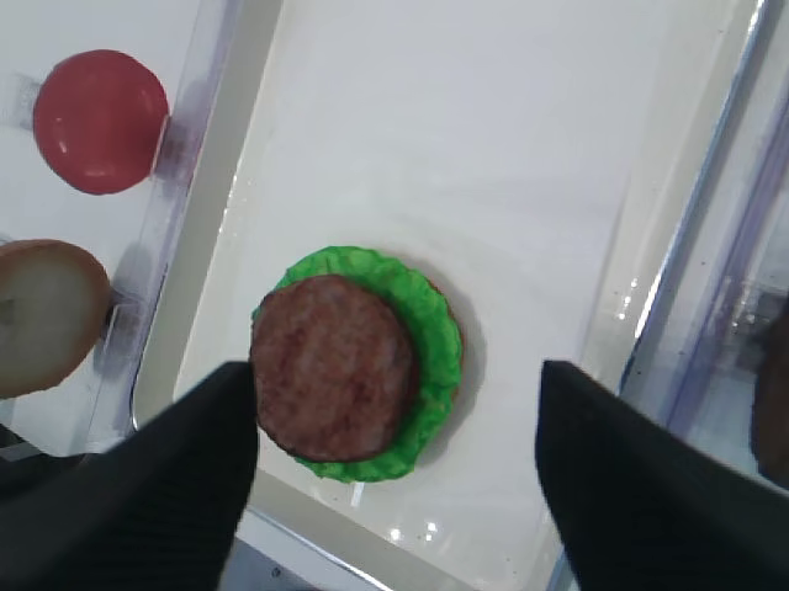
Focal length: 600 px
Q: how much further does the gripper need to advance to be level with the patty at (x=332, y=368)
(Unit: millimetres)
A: 143 millimeters
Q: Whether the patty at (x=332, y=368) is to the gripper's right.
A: no
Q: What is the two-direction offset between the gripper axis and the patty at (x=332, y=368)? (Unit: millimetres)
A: left: 30 millimeters, down: 76 millimeters
